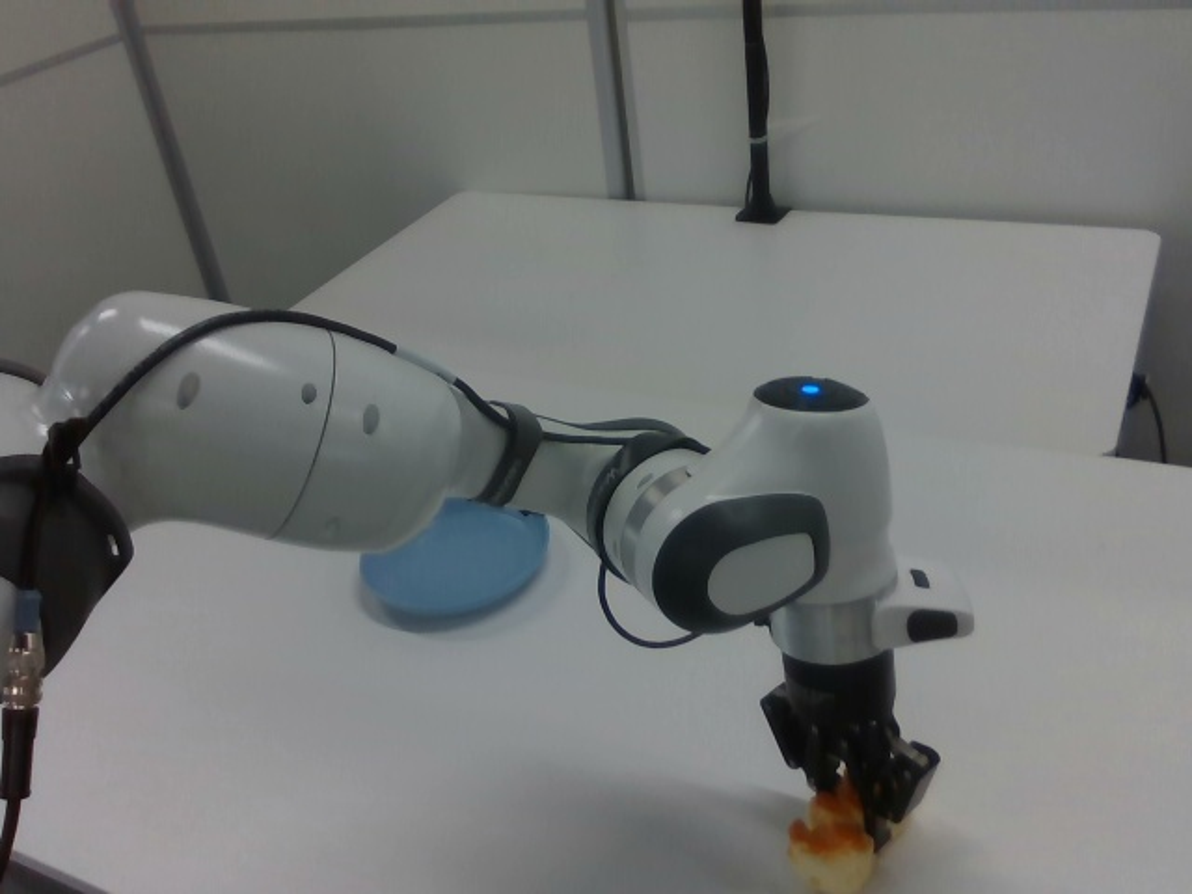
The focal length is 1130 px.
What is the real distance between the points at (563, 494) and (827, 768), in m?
0.30
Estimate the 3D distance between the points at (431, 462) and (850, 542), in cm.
27.5
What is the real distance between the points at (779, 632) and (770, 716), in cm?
12.5
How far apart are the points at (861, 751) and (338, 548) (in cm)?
41.0
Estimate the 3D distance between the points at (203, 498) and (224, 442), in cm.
3.2
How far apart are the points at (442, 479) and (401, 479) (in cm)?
3.1
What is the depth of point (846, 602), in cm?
70.2
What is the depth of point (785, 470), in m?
0.66
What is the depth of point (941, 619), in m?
0.72
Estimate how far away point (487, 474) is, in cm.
69.1
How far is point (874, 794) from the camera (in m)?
0.79
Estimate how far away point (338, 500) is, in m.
0.53
